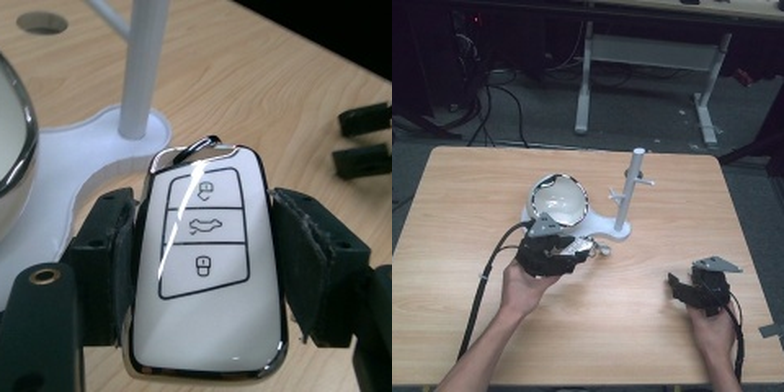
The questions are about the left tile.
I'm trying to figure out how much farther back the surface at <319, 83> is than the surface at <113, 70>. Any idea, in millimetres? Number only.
70

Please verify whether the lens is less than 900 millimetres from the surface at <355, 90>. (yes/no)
Yes.

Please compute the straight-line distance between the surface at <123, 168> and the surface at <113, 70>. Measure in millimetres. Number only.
127

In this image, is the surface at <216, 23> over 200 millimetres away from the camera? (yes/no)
Yes.

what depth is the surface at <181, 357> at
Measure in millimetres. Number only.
71

